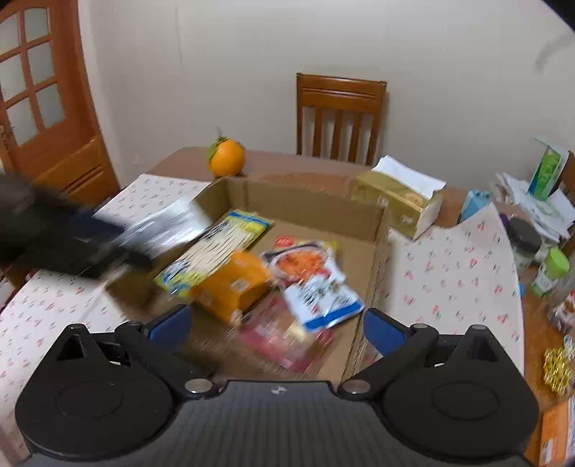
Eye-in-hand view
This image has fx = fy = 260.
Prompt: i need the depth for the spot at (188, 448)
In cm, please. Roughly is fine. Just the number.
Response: 4

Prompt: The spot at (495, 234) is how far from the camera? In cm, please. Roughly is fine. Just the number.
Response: 30

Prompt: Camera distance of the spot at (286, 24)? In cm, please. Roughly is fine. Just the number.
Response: 87

